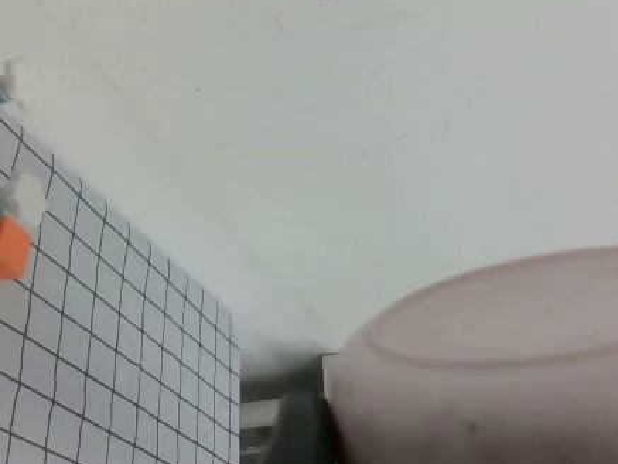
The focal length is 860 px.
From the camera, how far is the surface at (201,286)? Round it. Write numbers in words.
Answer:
ninety-six centimetres
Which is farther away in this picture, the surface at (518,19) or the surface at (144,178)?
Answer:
the surface at (144,178)
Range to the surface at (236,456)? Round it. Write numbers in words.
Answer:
ninety-four centimetres
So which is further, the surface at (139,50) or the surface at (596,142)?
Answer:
the surface at (596,142)
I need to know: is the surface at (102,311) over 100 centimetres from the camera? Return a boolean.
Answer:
false
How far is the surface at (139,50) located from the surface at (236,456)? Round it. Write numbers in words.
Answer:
forty-nine centimetres
